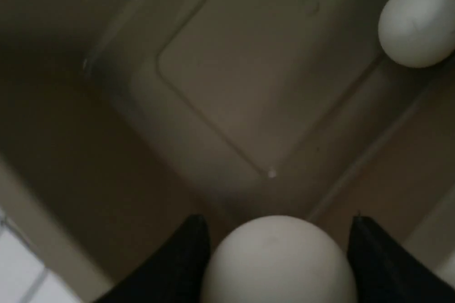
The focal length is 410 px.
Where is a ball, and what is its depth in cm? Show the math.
Position in the image: (278, 262)
Opposite edges: (210, 259), (346, 259)
Apparent size = 346 − 210 = 136 px
Real size ≈ 3.4 cm
Depth = focal length × real size ÷ apparent size = 410 × 3.4 ÷ 136 = 10.2 cm
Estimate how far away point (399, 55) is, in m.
0.213
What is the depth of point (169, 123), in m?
0.244
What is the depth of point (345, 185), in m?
0.229
